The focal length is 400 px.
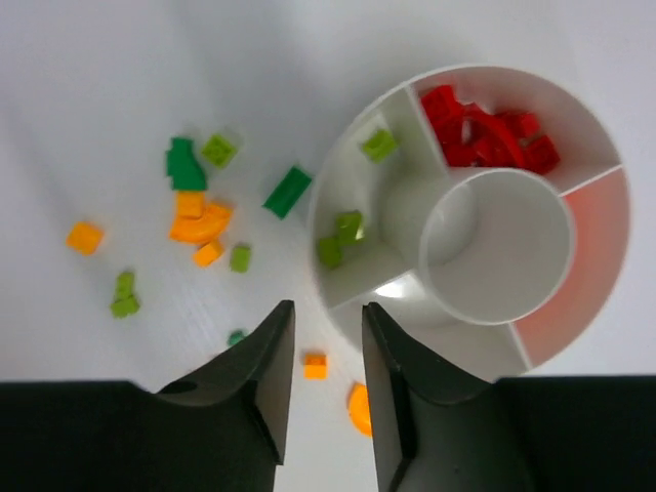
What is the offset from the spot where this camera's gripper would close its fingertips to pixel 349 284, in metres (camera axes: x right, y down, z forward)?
(0.009, -0.005, 0.049)

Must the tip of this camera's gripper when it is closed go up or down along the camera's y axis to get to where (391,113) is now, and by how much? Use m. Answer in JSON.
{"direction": "up", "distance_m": 0.092}

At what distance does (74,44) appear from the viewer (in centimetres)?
24.0

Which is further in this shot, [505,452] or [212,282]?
[212,282]

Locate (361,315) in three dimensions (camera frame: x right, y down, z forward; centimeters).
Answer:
(1.3, 3.2, 20.0)

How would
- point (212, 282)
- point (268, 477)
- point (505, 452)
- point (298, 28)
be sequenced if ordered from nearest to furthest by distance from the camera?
point (505, 452) → point (268, 477) → point (298, 28) → point (212, 282)

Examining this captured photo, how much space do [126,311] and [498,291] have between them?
233 mm

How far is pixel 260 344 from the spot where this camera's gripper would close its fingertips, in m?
0.051

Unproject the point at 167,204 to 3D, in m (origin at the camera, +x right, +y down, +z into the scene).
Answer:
(-0.109, -0.030, 0.262)

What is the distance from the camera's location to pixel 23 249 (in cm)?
26.3

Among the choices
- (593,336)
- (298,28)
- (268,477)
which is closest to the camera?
(268,477)

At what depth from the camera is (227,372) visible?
0.272ft

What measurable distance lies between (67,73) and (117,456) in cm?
28.4

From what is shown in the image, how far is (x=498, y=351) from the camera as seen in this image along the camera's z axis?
211mm

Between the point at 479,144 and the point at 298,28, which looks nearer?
the point at 479,144

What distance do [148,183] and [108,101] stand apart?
54 millimetres

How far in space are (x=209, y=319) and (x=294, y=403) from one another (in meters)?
0.088

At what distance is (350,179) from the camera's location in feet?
0.844

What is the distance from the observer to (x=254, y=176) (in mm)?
261

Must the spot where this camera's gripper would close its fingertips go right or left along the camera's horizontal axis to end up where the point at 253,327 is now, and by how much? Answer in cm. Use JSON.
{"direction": "left", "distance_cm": 5.4}

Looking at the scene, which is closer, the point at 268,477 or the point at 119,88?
the point at 268,477

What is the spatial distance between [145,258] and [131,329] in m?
0.052

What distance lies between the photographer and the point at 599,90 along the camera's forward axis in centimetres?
26.0

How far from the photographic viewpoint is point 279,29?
24.4 cm

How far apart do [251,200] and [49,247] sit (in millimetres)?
138

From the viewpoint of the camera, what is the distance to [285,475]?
30.7 centimetres

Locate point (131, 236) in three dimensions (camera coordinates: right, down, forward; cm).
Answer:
(-13.5, -1.0, 26.5)
